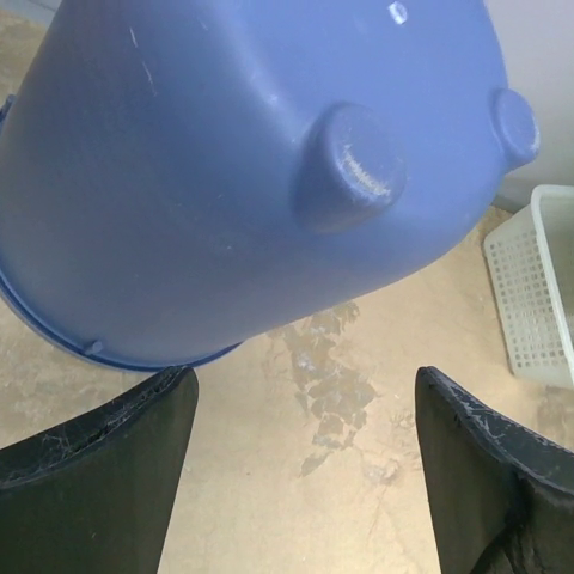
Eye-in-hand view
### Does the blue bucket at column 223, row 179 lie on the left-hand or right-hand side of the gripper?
Left.

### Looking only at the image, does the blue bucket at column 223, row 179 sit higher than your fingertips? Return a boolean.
True.

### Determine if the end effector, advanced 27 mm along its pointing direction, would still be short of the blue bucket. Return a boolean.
True

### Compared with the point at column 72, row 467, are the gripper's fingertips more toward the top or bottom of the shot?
Top.

